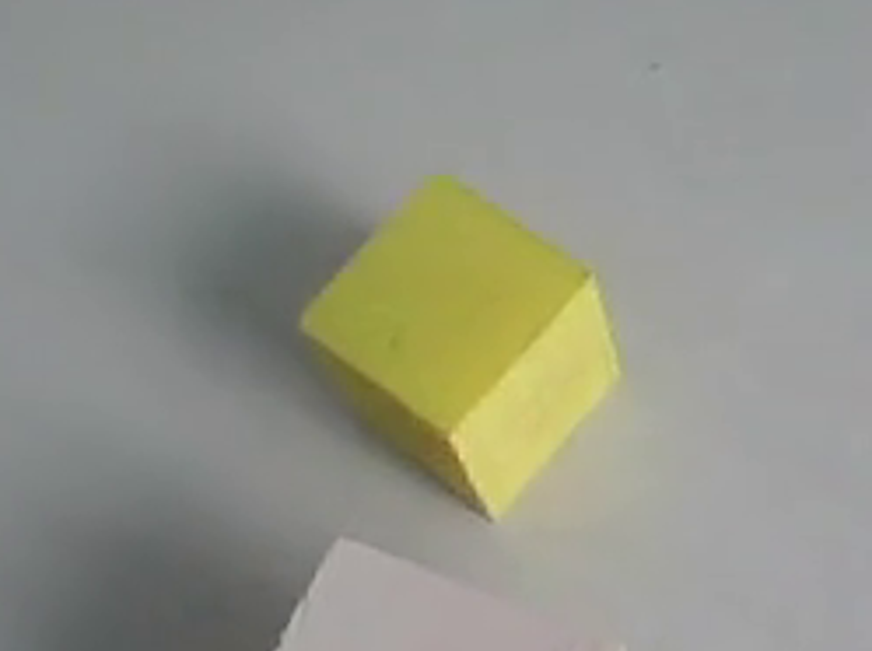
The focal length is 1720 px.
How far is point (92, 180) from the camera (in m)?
0.604
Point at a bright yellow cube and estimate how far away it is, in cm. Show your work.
Location: (460, 327)
Endpoints: (366, 250), (571, 425)
Apparent span = √((571 − 366)² + (425 − 250)²) = 270 px
Physical span ≈ 7.9 cm
Depth = focal length × physical span ÷ apparent span = 1720 × 7.9 ÷ 270 = 50.3 cm
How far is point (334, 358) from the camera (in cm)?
48.8
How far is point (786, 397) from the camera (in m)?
0.506
